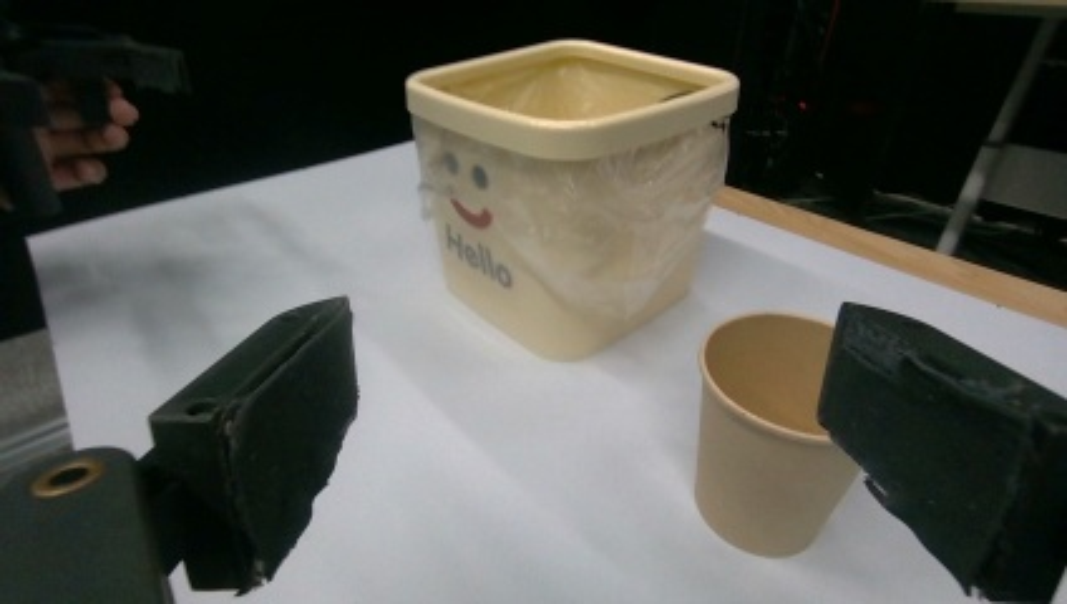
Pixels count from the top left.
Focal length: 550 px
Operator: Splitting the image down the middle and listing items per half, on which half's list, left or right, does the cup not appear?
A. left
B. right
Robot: A
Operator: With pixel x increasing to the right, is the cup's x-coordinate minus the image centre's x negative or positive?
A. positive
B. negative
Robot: A
